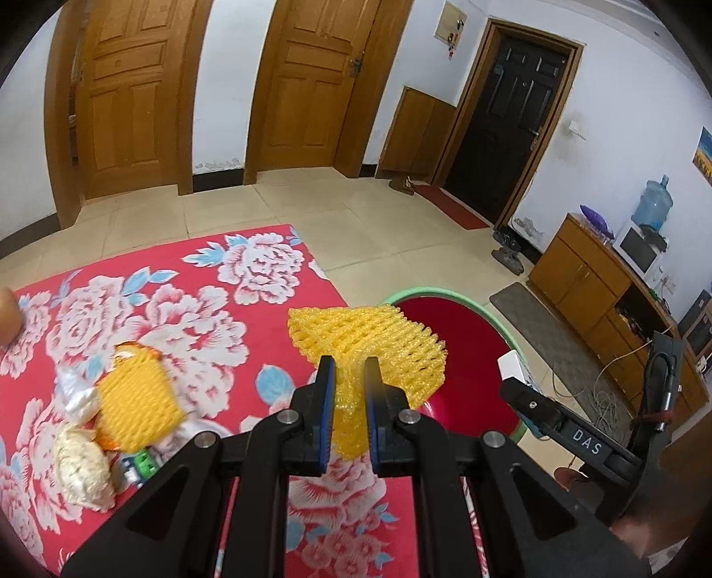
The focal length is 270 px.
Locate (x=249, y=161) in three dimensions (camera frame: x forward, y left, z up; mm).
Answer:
(1561, 676, 873)

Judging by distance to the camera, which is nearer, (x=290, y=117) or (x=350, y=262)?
(x=350, y=262)

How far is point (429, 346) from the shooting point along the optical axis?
0.148 metres

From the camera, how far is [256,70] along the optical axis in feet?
3.652

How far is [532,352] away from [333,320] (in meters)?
1.408

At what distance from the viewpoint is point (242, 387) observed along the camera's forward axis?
210 mm

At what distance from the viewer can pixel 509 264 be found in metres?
1.707

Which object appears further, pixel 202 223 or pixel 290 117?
pixel 290 117

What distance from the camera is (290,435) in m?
0.071

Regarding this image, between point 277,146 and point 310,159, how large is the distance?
1.110 feet

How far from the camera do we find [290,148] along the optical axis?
1.876 metres

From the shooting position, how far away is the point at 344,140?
203.6 cm

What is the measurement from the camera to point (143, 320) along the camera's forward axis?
22.0 centimetres

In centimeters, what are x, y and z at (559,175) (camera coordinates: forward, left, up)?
(154.6, -162.6, 93.6)

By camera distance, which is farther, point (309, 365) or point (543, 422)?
point (309, 365)

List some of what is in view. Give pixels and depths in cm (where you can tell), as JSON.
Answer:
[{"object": "red floral tablecloth", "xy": [214, 311], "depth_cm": 25.7}, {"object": "small green packet", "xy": [142, 467]}, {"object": "dark door", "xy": [511, 115], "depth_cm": 180.1}, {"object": "wooden cabinet", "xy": [592, 285]}, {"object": "yellow foam fruit net", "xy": [370, 342]}, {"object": "red basin", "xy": [463, 329], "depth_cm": 39.8}]

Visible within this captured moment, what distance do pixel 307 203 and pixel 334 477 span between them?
5.396 feet

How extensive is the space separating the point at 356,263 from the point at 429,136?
173.3cm
